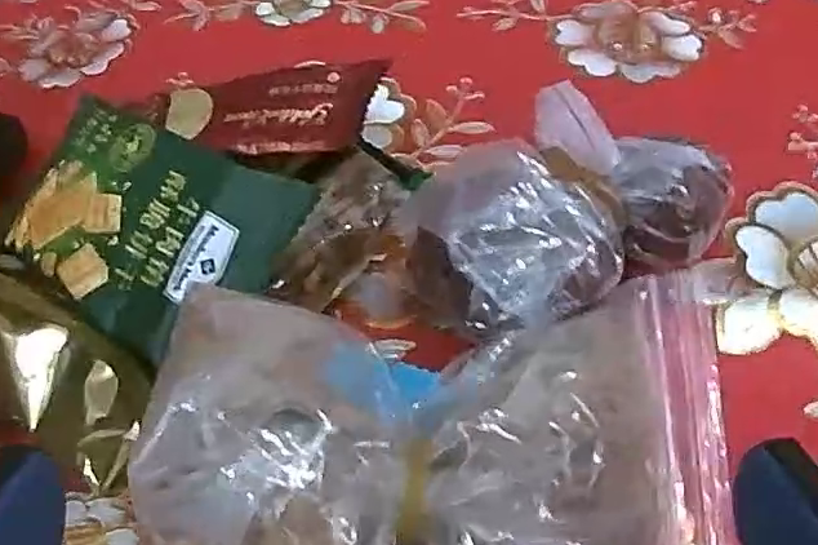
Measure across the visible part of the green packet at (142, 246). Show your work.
Actual span ≈ 4.9 cm
Opposite edges: (96, 327), (201, 146)
Apparent span = sqrt((201 - 96)^2 + (327 - 146)^2) = 209 px
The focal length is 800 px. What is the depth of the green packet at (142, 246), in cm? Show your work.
Depth = focal length * actual span / apparent span = 800 * 4.9 / 209 = 18.8 cm
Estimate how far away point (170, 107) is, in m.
0.210
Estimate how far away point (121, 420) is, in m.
0.156
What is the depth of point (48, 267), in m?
0.186
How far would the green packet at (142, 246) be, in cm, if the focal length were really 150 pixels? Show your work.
Depth = focal length * actual span / apparent span = 150 * 4.9 / 209 = 3.5 cm
